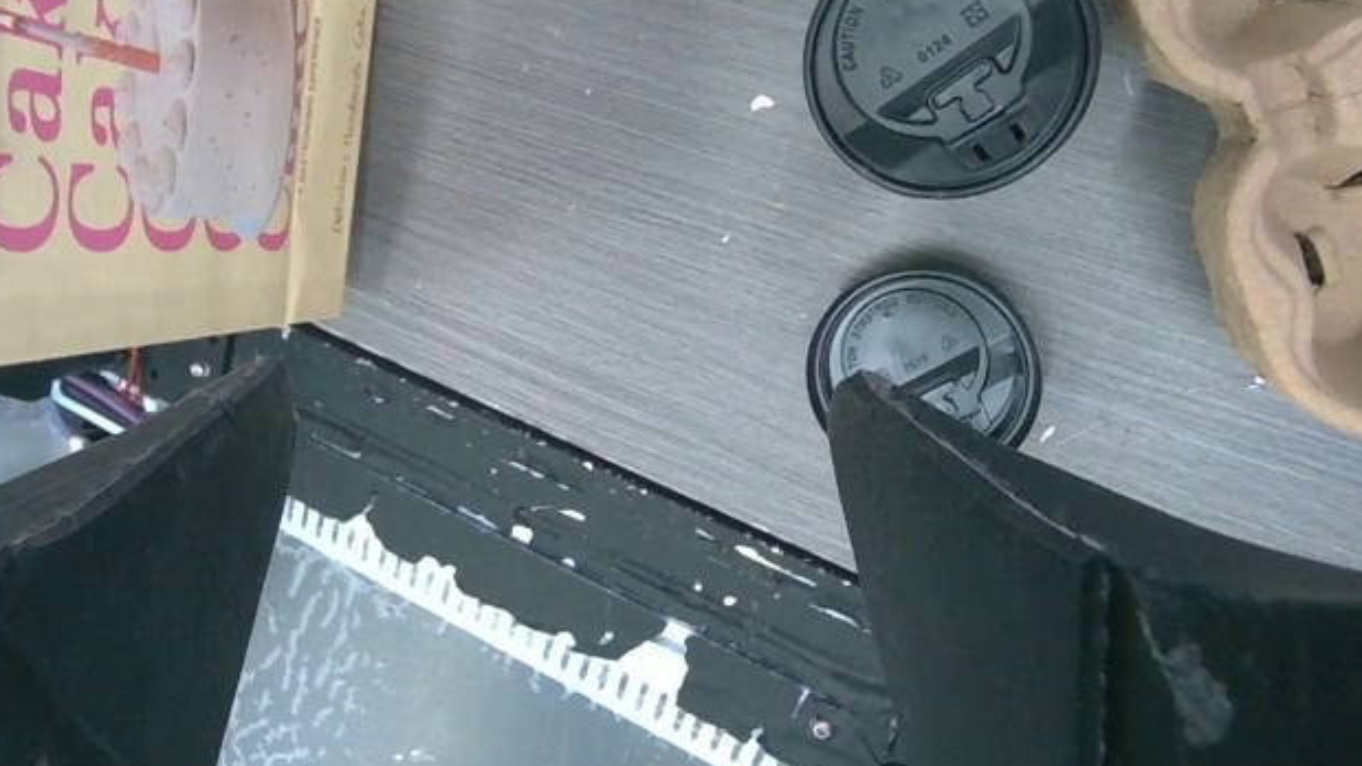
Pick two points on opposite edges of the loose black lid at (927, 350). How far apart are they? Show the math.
Real size: about 9.0 cm
Edges: (812, 336), (1039, 365)
Apparent size = sqrt((1039 - 812)^2 + (365 - 336)^2) = 229 px
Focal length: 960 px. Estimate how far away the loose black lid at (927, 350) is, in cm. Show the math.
Depth = focal length * real size / apparent size = 960 * 9.0 / 229 = 37.7 cm
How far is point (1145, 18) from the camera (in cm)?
28.7
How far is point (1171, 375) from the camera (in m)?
0.378
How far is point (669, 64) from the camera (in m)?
0.437
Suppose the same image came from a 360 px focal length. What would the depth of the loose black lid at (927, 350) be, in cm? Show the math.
Depth = focal length * real size / apparent size = 360 * 9.0 / 229 = 14.1 cm
